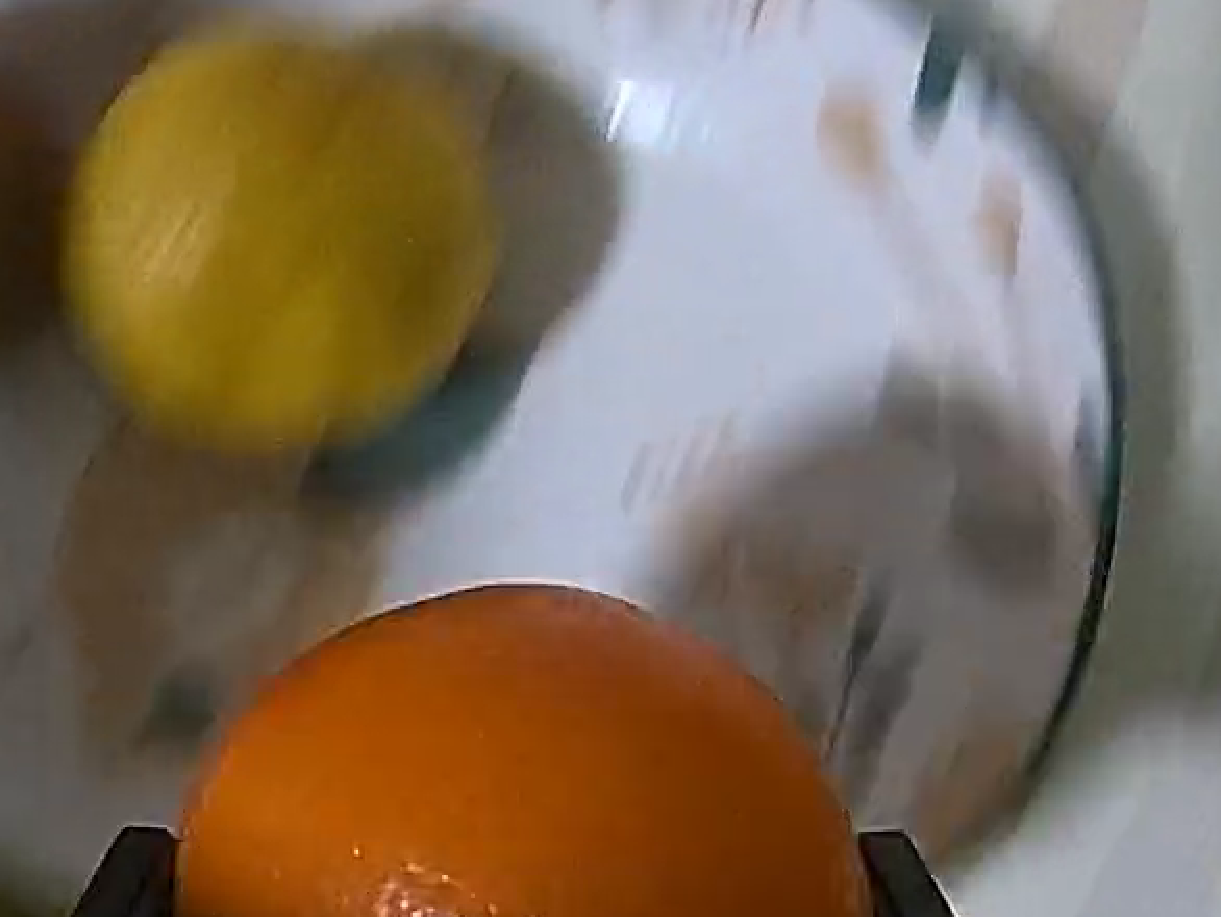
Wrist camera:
Question: Which of the lemon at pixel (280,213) or the large orange at pixel (521,880) would come nearer the other if slid leftward in the camera's view?
Answer: The large orange.

Question: If this photo were rotated 90 degrees clockwise, would the lemon end up nearer the bottom or top?
Answer: Top.

Question: Picture a shutter sliding up over the image from the bottom. Which gets covered first: the large orange at pixel (521,880) or the lemon?
Answer: The large orange.

Question: Trimming the image upward from its lower edge, which of the lemon or the large orange at pixel (521,880) is the first to be trimmed off?
Answer: The large orange.

